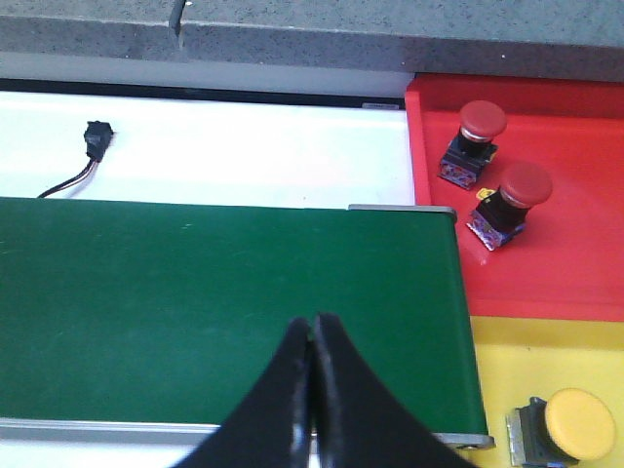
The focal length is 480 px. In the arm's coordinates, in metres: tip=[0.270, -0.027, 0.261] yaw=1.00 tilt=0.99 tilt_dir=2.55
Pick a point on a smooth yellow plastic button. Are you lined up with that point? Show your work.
Smooth yellow plastic button: at (579, 421)
Spot straight below the gripper: below the image
Error right in the image ≈ 0.145 m
Error up in the image ≈ 0.023 m
Image right, in the arm's axes = (cos(yaw), sin(yaw)) = (cos(1.00), sin(1.00)) = (0.540, 0.841)
Image up, in the arm's axes = (-sin(yaw), cos(yaw)) = (-0.841, 0.540)
Move = error right * image right + error up * image up = 0.145 * (0.540, 0.841) + 0.023 * (-0.841, 0.540) = (0.059, 0.134) m
New position = tip + move = (0.270, -0.027) + (0.059, 0.134) = (0.329, 0.107) m
Length of the move = sqrt(0.059^2 + 0.134^2) = 0.146 m
Lined up (within 0.02 m)? 0.146 >= 0.02, so no
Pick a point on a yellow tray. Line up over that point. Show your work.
Yellow tray: at (527, 356)
Spot straight below the gripper: below the image
Error right in the image ≈ 0.161 m
Error up in the image ≈ 0.088 m
Image right, in the arm's axes = (cos(yaw), sin(yaw)) = (cos(1.00), sin(1.00)) = (0.540, 0.841)
Image up, in the arm's axes = (-sin(yaw), cos(yaw)) = (-0.841, 0.540)
Move = error right * image right + error up * image up = 0.161 * (0.540, 0.841) + 0.088 * (-0.841, 0.540) = (0.013, 0.183) m
New position = tip + move = (0.270, -0.027) + (0.013, 0.183) = (0.283, 0.156) m
Length of the move = sqrt(0.013^2 + 0.183^2) = 0.183 m
Lined up already (within 0.02 m)? 0.183 >= 0.02, so no
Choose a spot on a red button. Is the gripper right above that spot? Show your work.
Red button: at (484, 119)
Spot straight below the gripper: below the image
Error right in the image ≈ 0.139 m
Error up in the image ≈ 0.248 m
Image right, in the arm's axes = (cos(yaw), sin(yaw)) = (cos(1.00), sin(1.00)) = (0.540, 0.841)
Image up, in the arm's axes = (-sin(yaw), cos(yaw)) = (-0.841, 0.540)
Move = error right * image right + error up * image up = 0.139 * (0.540, 0.841) + 0.248 * (-0.841, 0.540) = (-0.134, 0.251) m
New position = tip + move = (0.270, -0.027) + (-0.134, 0.251) = (0.136, 0.224) m
Length of the move = sqrt((-0.134)^2 + 0.251^2) = 0.285 m
Lined up (within 0.02 m)? 0.285 >= 0.02, so no
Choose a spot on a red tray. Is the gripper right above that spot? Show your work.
Red tray: at (560, 270)
Spot straight below the gripper: below the image
Error right in the image ≈ 0.204 m
Error up in the image ≈ 0.157 m
Image right, in the arm's axes = (cos(yaw), sin(yaw)) = (cos(1.00), sin(1.00)) = (0.540, 0.841)
Image up, in the arm's axes = (-sin(yaw), cos(yaw)) = (-0.841, 0.540)
Move = error right * image right + error up * image up = 0.204 * (0.540, 0.841) + 0.157 * (-0.841, 0.540) = (-0.022, 0.256) m
New position = tip + move = (0.270, -0.027) + (-0.022, 0.256) = (0.248, 0.229) m
Length of the move = sqrt((-0.022)^2 + 0.256^2) = 0.257 m
Lined up (within 0.02 m)? 0.257 >= 0.02, so no
